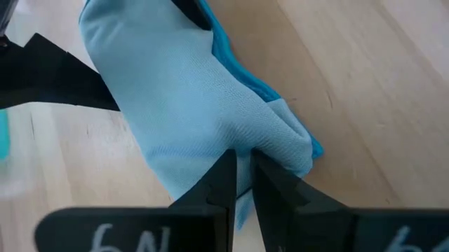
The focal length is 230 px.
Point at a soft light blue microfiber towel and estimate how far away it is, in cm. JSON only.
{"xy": [201, 110], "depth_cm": 12.1}
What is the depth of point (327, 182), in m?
0.101
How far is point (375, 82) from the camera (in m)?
0.092
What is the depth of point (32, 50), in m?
0.140
